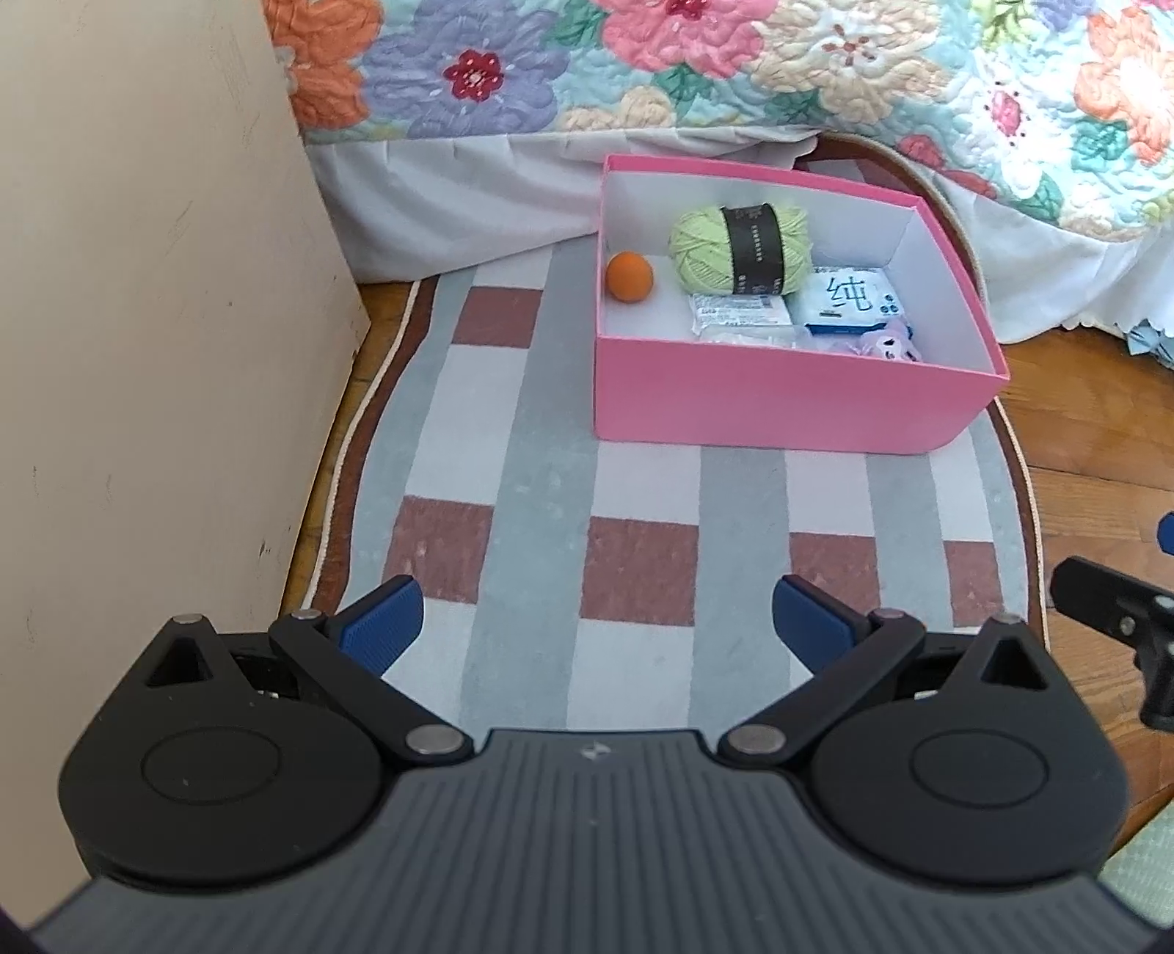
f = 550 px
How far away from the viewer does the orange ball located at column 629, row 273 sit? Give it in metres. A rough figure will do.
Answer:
~0.43 m
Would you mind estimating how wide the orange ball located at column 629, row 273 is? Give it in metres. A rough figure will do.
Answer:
~0.04 m
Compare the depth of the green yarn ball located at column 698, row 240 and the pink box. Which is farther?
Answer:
the green yarn ball
